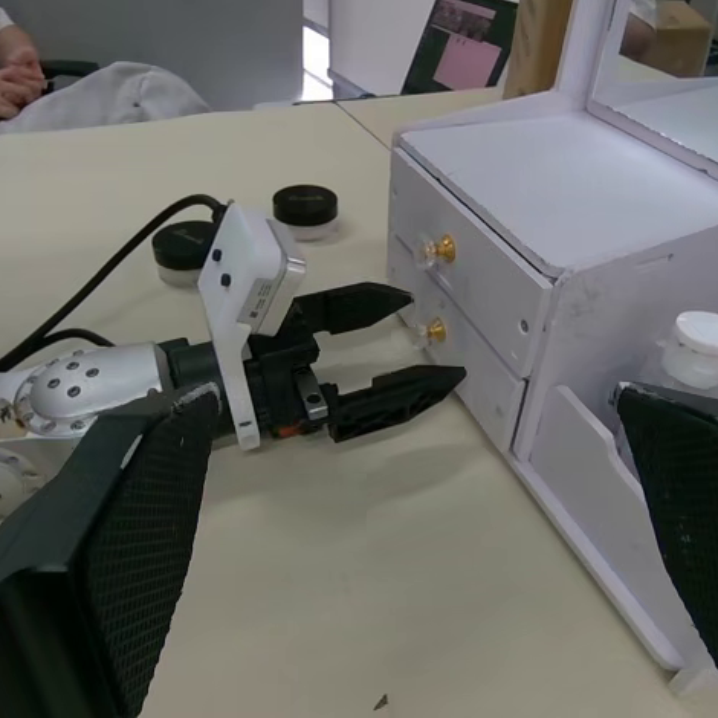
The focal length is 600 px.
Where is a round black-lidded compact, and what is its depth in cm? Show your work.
Position in the image: (303, 206)
Opposite edges: (274, 213), (338, 213)
Span in the image = 338 - 274 = 64 px
Physical span ≈ 5.0 cm
Depth = focal length * physical span / span in the image = 600 * 5.0 / 64 = 46.9 cm
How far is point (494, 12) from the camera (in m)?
0.99
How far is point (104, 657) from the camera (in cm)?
6.2
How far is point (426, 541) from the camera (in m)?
0.27
